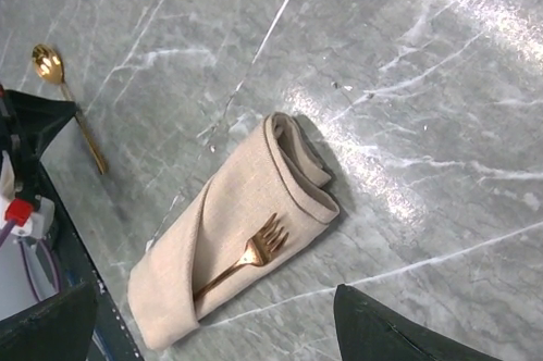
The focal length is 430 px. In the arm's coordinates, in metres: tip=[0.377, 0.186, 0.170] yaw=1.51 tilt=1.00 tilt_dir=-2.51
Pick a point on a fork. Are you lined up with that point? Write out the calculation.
Fork: pixel (264, 245)
Going straight down, the gripper lands at: (404, 242)
Gap right in the picture ≈ -0.095 m
Gap up in the picture ≈ -0.011 m
Picture right, in the arm's axes = (cos(yaw), sin(yaw)) = (cos(1.51), sin(1.51)) = (0.061, 0.998)
Picture up, in the arm's axes = (-sin(yaw), cos(yaw)) = (-0.998, 0.061)
Move = gap right × picture right + gap up × picture up = -0.095 × (0.061, 0.998) + (-0.011) × (-0.998, 0.061) = (0.005, -0.095) m
Target = tip + move = (0.377, 0.186) + (0.005, -0.095) = (0.382, 0.091) m
Length of the move = √(0.005² + (-0.095)²) = 0.095 m
Lined up (within 0.02 m)? 0.095 ≥ 0.02, so no
